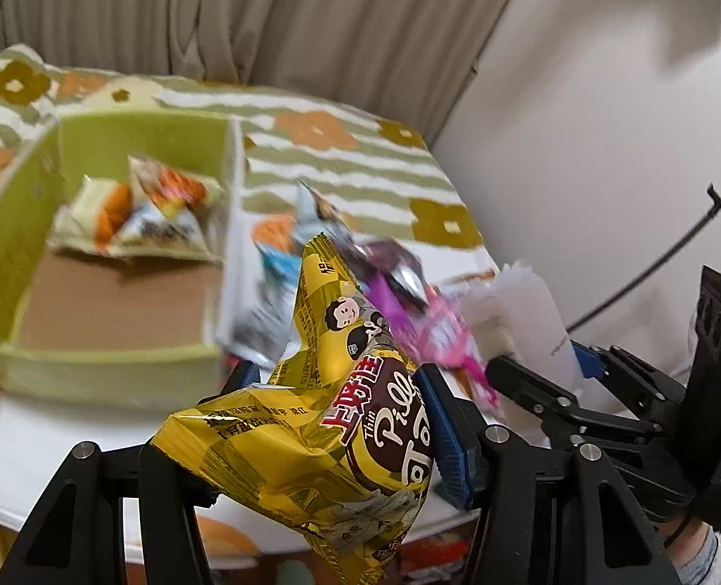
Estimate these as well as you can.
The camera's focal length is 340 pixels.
Question: The green open box located at (82, 278) — depth? Use centimetres. Round it. Leave out the unit.
Answer: 28

Question: Tell me which of the spot at pixel (254, 453) and the spot at pixel (178, 213) sits nearer to the lens.
Answer: spot at pixel (254, 453)

Question: What's the as-the-crow-flies distance from the spot at pixel (602, 124) to the spot at pixel (246, 26)? Use centimetres. Round it. Leave out the unit.
Answer: 128

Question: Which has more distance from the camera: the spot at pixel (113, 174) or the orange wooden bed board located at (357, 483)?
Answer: Not found.

